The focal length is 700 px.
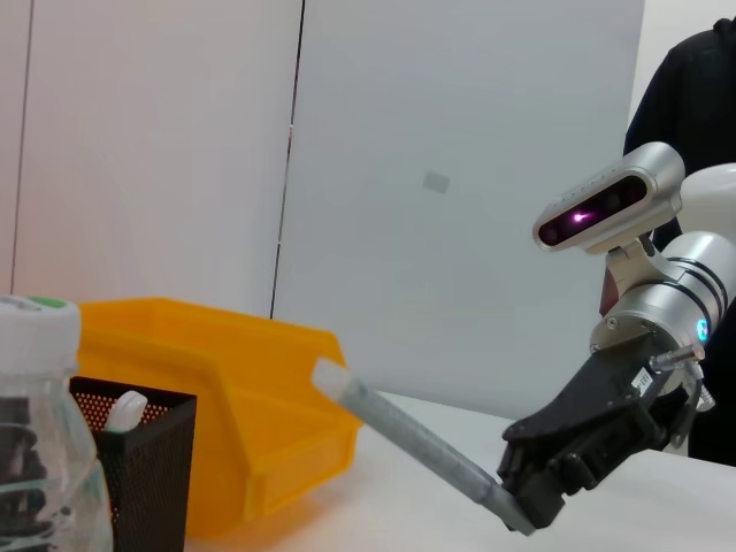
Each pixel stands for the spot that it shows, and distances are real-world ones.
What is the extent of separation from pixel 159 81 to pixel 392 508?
441 millimetres

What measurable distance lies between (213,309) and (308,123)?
39.5 centimetres

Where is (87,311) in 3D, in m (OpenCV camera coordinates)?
(-0.209, 0.025, 0.540)

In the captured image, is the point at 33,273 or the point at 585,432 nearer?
the point at 585,432

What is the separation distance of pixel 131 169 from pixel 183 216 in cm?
9.1

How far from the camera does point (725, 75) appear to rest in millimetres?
817

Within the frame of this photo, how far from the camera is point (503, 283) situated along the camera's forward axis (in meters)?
0.828

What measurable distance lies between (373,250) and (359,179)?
0.296 ft

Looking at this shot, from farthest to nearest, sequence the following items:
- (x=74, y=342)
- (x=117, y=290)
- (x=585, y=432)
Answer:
(x=117, y=290), (x=585, y=432), (x=74, y=342)

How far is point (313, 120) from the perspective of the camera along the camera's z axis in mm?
896

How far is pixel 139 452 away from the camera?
1.053 feet

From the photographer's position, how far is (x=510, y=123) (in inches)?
32.30

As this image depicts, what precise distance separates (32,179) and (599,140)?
1.910 feet

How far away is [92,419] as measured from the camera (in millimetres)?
389

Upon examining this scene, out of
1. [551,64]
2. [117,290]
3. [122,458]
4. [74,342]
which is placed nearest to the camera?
[74,342]

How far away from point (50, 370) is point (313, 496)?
0.362 metres

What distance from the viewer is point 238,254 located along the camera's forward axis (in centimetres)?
83.6

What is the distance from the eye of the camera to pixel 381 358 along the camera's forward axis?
0.879 meters

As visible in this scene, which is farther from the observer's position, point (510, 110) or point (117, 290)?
point (510, 110)

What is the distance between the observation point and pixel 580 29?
2.610ft

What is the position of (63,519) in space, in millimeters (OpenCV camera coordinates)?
(-85, 69, 203)

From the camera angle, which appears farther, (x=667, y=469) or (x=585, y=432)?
(x=667, y=469)

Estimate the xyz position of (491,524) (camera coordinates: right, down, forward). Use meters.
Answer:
(0.096, 0.181, 0.516)
